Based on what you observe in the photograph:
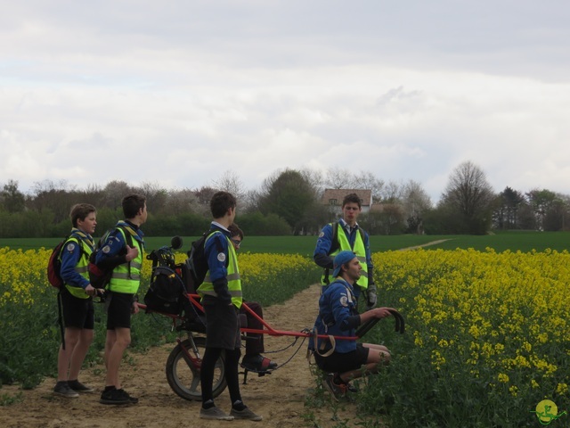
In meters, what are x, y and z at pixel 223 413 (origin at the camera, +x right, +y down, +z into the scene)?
(-0.51, 1.65, 6.95)

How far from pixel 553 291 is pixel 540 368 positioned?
13.4 ft

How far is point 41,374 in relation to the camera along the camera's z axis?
28.2 ft

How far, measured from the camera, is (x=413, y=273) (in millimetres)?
17000

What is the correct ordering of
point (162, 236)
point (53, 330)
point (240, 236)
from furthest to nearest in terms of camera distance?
point (162, 236) → point (53, 330) → point (240, 236)

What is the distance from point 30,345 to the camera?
8938 mm

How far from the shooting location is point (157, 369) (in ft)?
31.4

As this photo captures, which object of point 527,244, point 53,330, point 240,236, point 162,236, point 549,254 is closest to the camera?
point 240,236

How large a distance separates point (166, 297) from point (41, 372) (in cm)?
223

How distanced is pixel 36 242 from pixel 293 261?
24.0m

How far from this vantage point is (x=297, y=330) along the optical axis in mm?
13828

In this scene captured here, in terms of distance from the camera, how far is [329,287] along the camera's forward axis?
7457mm

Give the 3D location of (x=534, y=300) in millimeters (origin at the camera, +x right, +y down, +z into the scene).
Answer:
(2771, 953, 9312)

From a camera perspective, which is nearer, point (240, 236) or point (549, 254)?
point (240, 236)

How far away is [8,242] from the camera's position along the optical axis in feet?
165

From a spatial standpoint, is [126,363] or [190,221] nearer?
[126,363]

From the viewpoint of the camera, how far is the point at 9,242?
5047cm

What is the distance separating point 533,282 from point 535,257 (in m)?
7.16

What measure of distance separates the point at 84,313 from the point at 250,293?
31.6 feet

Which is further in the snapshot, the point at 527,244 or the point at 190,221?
the point at 190,221

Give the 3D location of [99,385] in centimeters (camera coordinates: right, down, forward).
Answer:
(-189, 174, 852)

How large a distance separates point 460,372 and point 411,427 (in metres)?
0.57

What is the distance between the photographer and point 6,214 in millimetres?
59906
